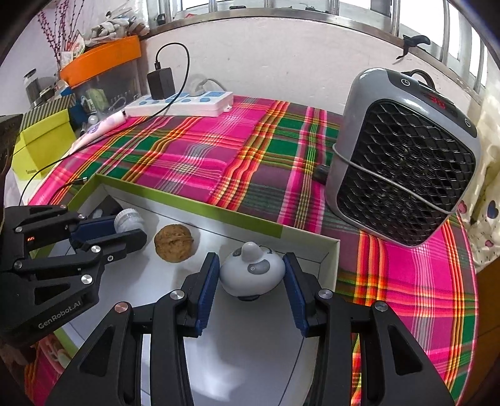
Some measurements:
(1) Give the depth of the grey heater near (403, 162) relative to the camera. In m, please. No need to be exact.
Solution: 0.09 metres.
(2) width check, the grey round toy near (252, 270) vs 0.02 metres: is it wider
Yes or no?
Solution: Yes.
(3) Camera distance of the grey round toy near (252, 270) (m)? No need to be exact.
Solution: 0.10 metres.
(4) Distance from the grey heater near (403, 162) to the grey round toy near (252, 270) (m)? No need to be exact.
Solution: 0.12 metres.
